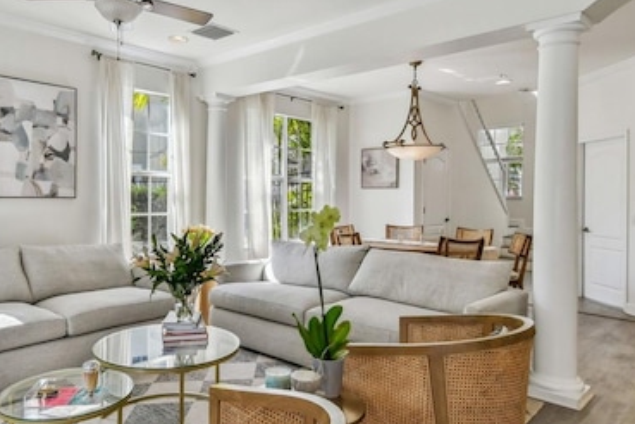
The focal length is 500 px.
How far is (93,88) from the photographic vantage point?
15.1 ft

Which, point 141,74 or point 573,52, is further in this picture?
point 141,74

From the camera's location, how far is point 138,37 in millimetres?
4569

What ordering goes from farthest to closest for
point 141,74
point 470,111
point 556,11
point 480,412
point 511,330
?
point 470,111, point 141,74, point 556,11, point 511,330, point 480,412

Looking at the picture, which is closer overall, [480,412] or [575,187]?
[480,412]

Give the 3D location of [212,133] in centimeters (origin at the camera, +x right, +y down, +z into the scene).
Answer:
(-121, -90, 557)

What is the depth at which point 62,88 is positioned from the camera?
432cm

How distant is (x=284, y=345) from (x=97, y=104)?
286cm

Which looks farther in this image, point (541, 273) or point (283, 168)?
point (283, 168)

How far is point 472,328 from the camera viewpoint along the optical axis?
268 centimetres

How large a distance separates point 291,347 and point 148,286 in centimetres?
142

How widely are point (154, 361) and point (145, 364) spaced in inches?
2.5

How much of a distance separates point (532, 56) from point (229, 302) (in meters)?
3.97

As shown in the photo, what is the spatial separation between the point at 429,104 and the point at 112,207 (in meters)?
5.02

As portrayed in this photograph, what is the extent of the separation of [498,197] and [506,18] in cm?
545

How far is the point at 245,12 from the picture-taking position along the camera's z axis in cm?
402

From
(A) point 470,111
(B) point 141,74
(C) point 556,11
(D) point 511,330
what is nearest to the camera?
(D) point 511,330

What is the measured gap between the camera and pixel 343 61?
168 inches

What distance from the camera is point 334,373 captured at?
2.14 metres

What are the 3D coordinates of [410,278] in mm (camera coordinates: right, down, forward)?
(674, 490, 3983)

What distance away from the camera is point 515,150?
29.9 ft

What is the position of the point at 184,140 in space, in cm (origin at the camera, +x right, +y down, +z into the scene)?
(-147, -79, 534)

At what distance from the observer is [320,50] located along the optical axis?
14.5 feet
